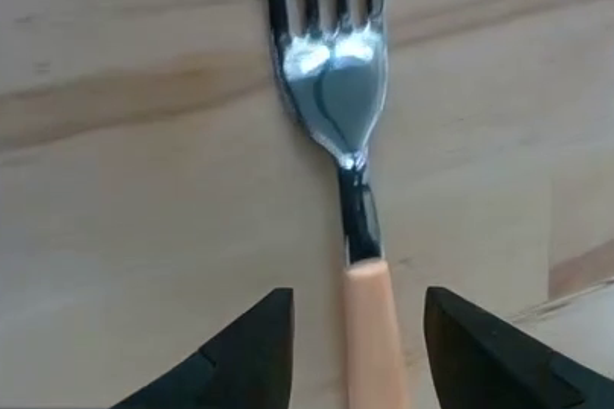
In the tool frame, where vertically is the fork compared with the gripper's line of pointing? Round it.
up by 0.05 metres
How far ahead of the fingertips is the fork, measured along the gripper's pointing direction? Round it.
0.01 metres
